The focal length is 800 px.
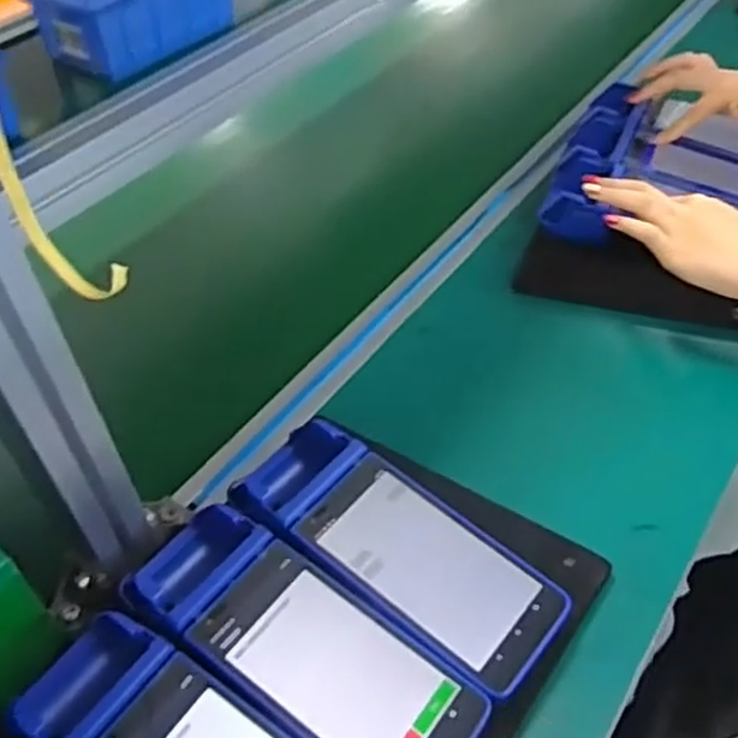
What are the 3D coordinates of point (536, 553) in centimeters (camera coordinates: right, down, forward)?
(11.1, 12.1, 51.8)

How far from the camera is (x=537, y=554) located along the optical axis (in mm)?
517

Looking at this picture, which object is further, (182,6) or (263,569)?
(182,6)

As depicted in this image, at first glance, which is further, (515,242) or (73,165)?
(515,242)

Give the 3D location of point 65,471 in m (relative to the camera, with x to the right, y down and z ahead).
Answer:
(-0.167, 0.057, 0.445)

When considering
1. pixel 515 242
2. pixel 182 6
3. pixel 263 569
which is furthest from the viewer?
pixel 515 242

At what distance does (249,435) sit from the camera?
2.056 ft

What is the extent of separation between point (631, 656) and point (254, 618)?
22.4 centimetres

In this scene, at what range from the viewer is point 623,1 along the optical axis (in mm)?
1626

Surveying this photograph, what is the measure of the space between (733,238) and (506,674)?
0.39 metres

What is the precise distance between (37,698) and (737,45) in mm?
1266

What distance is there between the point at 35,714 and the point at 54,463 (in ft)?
0.43

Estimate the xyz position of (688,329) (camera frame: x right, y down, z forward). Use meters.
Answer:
(0.288, -0.035, 0.707)

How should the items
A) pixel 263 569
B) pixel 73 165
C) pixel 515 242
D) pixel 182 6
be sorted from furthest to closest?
pixel 515 242 → pixel 182 6 → pixel 73 165 → pixel 263 569

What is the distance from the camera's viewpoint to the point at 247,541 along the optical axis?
0.49 meters

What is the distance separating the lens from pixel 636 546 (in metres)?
0.53

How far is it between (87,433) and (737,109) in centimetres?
65.9

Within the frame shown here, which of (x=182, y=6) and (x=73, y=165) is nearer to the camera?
(x=73, y=165)

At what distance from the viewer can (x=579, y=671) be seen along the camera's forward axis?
46.3cm

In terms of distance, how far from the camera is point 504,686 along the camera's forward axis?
0.44 meters

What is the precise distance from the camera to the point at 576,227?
72.6cm

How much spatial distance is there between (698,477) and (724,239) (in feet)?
0.63

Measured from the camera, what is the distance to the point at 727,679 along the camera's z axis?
2.513ft
